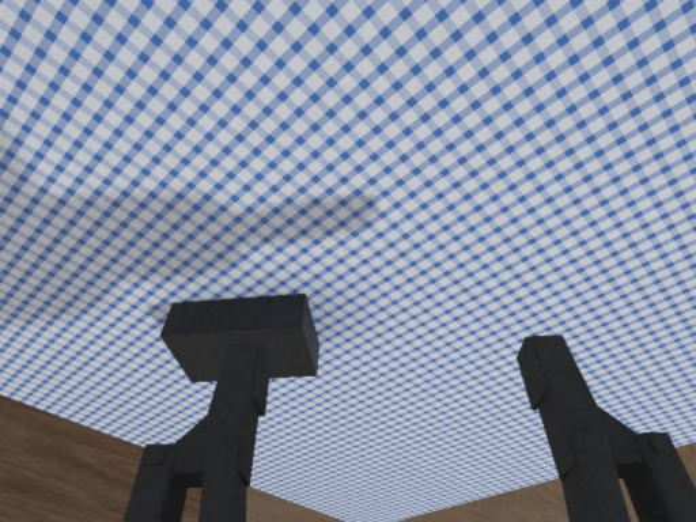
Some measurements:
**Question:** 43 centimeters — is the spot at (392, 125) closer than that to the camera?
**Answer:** yes

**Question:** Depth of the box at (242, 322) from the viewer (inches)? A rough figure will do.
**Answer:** approximately 9 inches

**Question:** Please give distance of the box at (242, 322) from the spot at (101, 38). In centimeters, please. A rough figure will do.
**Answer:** approximately 13 centimeters

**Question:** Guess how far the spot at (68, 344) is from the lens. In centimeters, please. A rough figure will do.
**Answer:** approximately 27 centimeters

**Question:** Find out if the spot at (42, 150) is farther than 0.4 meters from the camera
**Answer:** no

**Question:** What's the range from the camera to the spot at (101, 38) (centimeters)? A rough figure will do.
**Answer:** approximately 15 centimeters

